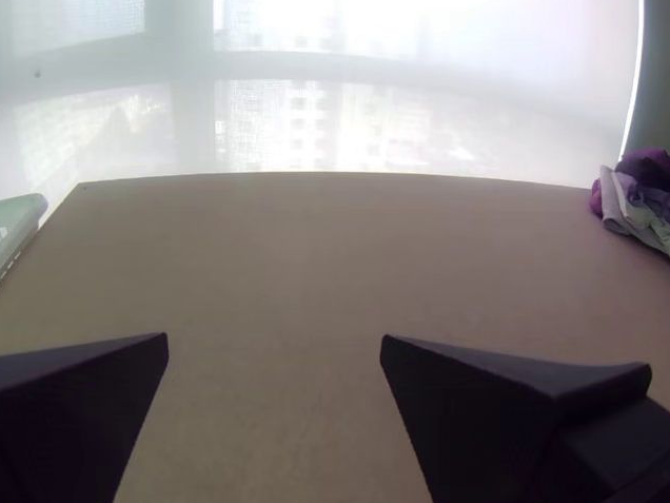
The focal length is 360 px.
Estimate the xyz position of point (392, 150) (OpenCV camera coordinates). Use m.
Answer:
(0.123, -0.208, 0.730)

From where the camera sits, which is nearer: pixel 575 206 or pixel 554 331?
pixel 554 331

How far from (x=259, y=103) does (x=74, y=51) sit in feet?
1.244

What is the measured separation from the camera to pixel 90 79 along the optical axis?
503 millimetres

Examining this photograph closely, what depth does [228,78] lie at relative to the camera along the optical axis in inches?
22.92

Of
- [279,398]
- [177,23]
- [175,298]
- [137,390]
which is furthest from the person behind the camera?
[177,23]

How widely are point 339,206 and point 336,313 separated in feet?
0.677

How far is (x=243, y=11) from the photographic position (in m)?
0.525

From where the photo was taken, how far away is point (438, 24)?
0.611m

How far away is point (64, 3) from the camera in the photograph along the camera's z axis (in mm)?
409

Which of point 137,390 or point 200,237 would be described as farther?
point 200,237

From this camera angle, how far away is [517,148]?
79.5 centimetres

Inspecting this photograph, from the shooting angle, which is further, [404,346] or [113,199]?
[113,199]

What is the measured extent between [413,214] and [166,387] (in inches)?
14.70

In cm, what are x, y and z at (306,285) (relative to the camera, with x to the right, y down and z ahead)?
(-2.6, 3.1, 33.1)

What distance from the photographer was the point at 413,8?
1.923 ft

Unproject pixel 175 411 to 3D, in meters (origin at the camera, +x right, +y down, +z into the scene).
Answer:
(-0.099, 0.104, 0.201)

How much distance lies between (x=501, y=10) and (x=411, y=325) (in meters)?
0.738

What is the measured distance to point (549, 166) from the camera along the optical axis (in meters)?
0.845

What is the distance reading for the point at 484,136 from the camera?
2.495ft

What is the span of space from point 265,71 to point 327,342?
0.522 meters

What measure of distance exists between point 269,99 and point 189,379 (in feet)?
1.784

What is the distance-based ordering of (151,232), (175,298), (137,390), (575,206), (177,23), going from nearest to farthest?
(137,390)
(175,298)
(151,232)
(177,23)
(575,206)
